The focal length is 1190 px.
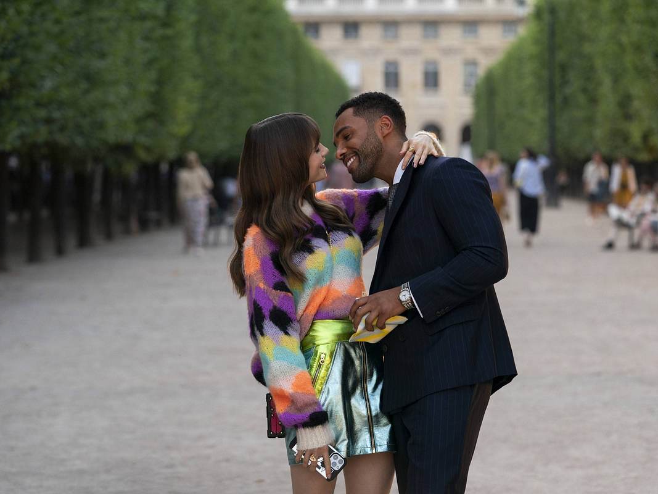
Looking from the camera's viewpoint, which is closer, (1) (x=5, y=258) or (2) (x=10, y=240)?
(1) (x=5, y=258)

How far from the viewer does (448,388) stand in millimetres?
3216

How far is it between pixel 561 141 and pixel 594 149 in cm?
471

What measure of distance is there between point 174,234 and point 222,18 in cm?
842

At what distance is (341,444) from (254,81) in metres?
37.4

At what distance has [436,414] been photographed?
3.22 meters

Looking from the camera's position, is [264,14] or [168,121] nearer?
[168,121]

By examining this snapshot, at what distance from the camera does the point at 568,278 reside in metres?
15.7

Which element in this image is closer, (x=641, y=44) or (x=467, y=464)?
(x=467, y=464)

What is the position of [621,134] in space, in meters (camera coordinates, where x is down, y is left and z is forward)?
(-2.93, -7.60, 30.85)

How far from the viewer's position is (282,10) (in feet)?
158

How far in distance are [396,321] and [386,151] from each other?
0.51m

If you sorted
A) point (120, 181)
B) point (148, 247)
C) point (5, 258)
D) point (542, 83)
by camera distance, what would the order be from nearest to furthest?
1. point (5, 258)
2. point (148, 247)
3. point (120, 181)
4. point (542, 83)

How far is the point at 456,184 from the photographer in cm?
317

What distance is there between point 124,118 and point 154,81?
468cm

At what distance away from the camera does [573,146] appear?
4074 centimetres

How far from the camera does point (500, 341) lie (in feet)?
11.0

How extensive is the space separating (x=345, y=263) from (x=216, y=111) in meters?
30.6

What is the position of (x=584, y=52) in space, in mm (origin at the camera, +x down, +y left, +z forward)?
(-6102, -8007, 37208)

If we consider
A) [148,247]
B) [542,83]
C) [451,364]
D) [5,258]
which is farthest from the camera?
[542,83]

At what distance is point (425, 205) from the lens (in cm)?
323

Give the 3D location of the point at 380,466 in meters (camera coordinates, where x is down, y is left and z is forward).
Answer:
(0.63, -0.15, 3.40)

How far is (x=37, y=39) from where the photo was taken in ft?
54.7
